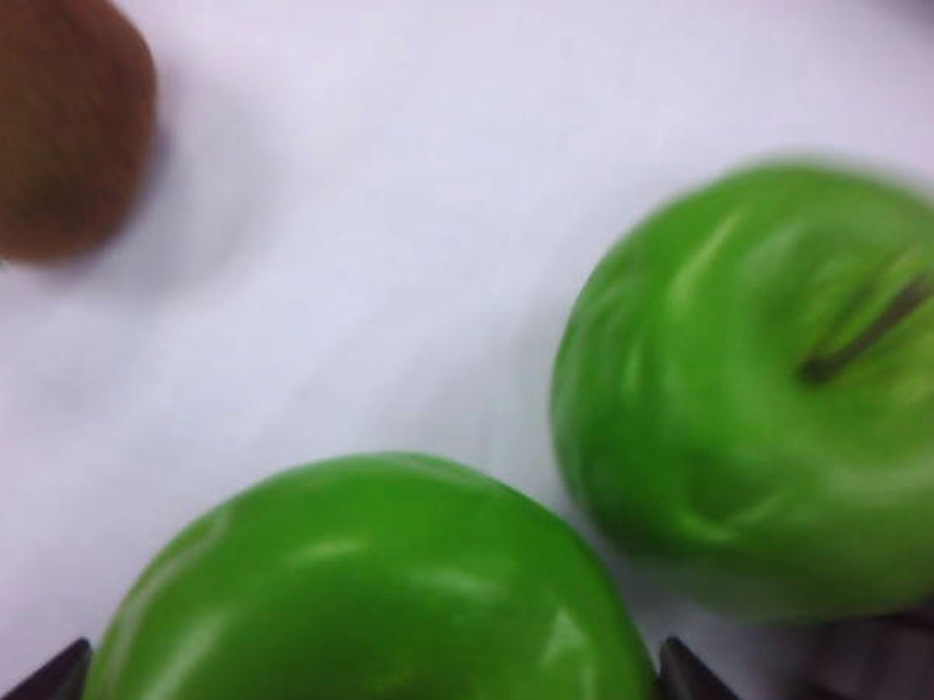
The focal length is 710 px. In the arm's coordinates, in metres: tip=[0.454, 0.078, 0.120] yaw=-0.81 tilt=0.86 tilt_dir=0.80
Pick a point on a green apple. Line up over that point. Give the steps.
Green apple: pixel (381, 601)
Going straight down, the gripper lands at: (377, 647)
Error right in the picture ≈ 0.002 m
Error up in the picture ≈ 0.006 m
Picture right, in the arm's axes = (cos(yaw), sin(yaw)) = (cos(-0.81), sin(-0.81)) = (0.689, -0.724)
Picture up, in the arm's axes = (-sin(yaw), cos(yaw)) = (0.724, 0.689)
Move = error right * picture right + error up * picture up = 0.002 * (0.689, -0.724) + 0.006 * (0.724, 0.689) = (0.006, 0.003) m
Goal = tip + move = (0.454, 0.078) + (0.006, 0.003) = (0.460, 0.081) m
Distance to move = sqrt(0.006^2 + 0.003^2) = 0.007 m
Already lined up (within 0.02 m)? 0.007 < 0.02, so yes
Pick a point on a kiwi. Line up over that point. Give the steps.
Kiwi: pixel (49, 81)
Going straight down, the gripper lands at: (377, 647)
Error right in the picture ≈ -0.081 m
Error up in the picture ≈ 0.111 m
Picture right, in the arm's axes = (cos(yaw), sin(yaw)) = (cos(-0.81), sin(-0.81)) = (0.689, -0.724)
Picture up, in the arm's axes = (-sin(yaw), cos(yaw)) = (0.724, 0.689)
Move = error right * picture right + error up * picture up = -0.081 * (0.689, -0.724) + 0.111 * (0.724, 0.689) = (0.025, 0.135) m
Goal = tip + move = (0.454, 0.078) + (0.025, 0.135) = (0.479, 0.213) m
Distance to move = sqrt(0.025^2 + 0.135^2) = 0.137 m
Already lined up (within 0.02 m)? 0.137 >= 0.02, so no
